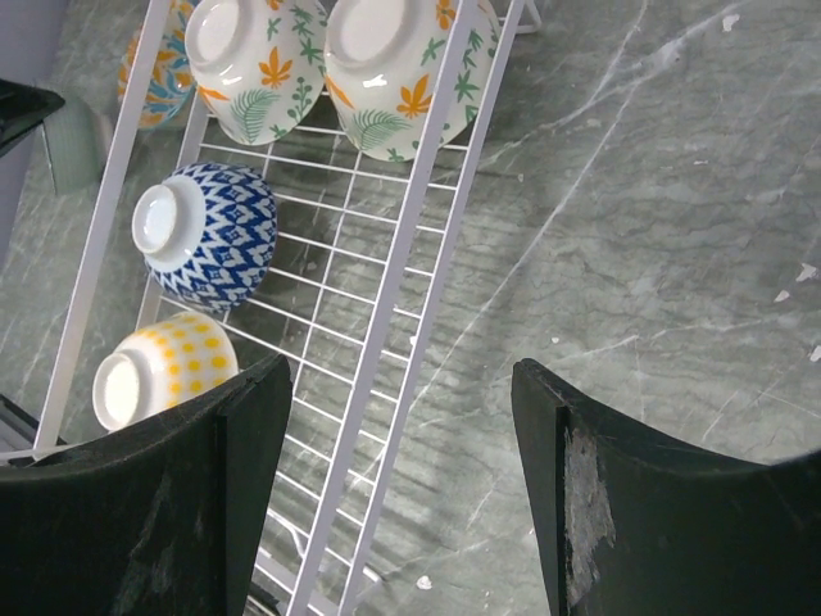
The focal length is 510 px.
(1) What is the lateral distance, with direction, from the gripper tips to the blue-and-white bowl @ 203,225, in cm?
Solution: Something like 14.3 cm to the left.
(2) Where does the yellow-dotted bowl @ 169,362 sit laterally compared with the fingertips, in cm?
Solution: 16.9 cm to the left, more or less.
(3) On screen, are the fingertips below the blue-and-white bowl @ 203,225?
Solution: Yes.
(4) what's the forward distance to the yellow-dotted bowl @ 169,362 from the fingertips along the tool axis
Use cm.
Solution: The yellow-dotted bowl @ 169,362: 10.6 cm.
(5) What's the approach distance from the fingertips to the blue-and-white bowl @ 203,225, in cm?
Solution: 17.2 cm ahead.
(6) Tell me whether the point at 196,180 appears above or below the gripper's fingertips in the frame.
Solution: In the frame, the point at 196,180 is above the gripper's fingertips.
